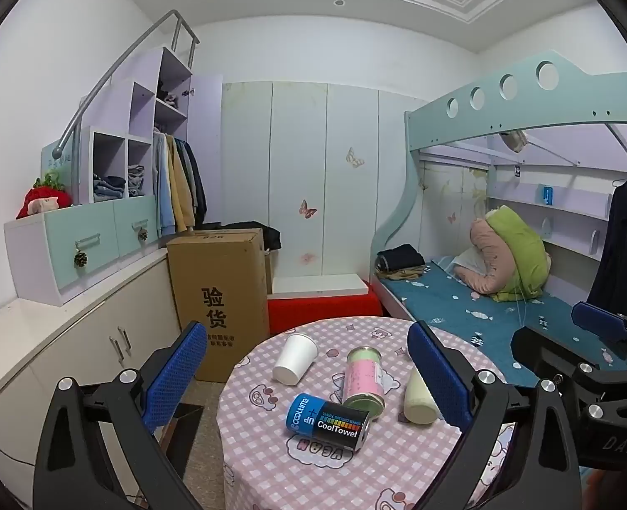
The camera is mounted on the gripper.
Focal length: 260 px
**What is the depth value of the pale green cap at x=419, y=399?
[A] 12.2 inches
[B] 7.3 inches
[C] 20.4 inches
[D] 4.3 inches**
A

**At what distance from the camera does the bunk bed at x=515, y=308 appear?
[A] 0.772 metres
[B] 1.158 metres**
B

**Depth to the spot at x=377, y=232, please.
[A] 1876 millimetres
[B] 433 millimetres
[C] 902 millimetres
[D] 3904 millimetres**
A

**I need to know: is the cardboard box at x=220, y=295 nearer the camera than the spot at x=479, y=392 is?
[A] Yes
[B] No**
B

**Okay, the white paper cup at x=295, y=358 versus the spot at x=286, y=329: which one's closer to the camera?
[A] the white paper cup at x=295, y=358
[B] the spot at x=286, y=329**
A

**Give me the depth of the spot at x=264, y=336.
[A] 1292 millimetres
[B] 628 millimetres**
A

